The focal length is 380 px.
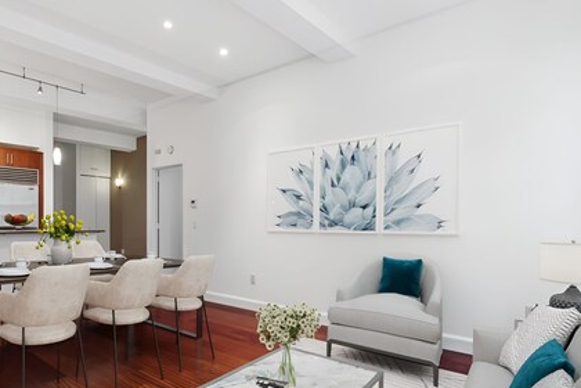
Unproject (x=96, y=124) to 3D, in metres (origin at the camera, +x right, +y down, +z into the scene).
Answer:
(-3.61, -1.27, 6.84)

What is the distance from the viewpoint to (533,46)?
3528 millimetres

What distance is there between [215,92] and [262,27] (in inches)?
71.5

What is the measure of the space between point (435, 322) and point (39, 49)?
463 cm

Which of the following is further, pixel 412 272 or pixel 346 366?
pixel 412 272

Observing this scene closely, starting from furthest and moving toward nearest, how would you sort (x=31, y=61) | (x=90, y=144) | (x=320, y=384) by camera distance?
(x=90, y=144), (x=31, y=61), (x=320, y=384)

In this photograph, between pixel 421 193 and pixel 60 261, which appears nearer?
pixel 60 261

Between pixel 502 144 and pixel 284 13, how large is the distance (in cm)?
229

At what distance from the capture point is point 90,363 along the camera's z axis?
300 centimetres

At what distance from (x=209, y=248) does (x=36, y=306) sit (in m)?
3.52

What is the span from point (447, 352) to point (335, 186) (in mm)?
2088

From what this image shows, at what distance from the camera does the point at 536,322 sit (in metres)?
2.09

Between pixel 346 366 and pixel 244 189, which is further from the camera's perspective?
pixel 244 189

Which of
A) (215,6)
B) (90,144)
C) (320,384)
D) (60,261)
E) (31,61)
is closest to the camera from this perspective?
(320,384)

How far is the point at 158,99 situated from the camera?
640 centimetres

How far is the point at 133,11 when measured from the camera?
3.76 meters

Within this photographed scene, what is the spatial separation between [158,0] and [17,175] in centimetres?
381

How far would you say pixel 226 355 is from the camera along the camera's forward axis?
3.33 metres

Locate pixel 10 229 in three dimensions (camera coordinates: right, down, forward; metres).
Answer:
(-4.08, 0.52, 5.13)

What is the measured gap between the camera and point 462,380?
292 centimetres

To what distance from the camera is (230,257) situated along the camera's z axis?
5.43m

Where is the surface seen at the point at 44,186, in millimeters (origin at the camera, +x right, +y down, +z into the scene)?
(-3960, -111, 5790)

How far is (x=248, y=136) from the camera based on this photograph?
5.39 metres
